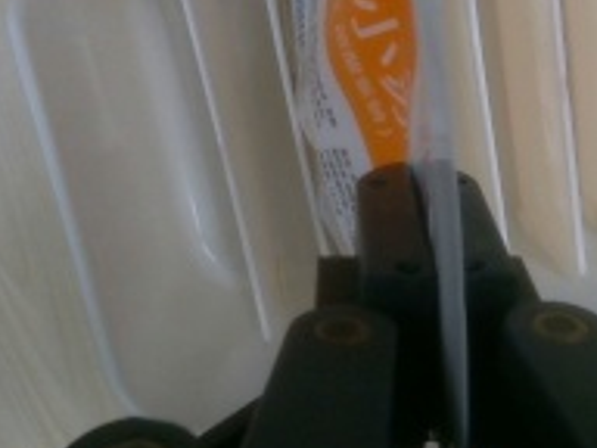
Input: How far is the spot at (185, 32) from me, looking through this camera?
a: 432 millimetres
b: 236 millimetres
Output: b
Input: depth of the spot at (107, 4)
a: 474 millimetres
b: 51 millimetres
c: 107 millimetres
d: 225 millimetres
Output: d
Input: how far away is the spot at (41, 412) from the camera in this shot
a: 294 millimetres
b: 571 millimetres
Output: a
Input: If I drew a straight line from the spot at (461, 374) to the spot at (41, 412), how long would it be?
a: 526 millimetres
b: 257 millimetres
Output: b
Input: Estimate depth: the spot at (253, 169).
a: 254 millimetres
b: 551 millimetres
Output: a
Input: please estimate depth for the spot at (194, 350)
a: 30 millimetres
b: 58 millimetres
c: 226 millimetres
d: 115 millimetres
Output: c
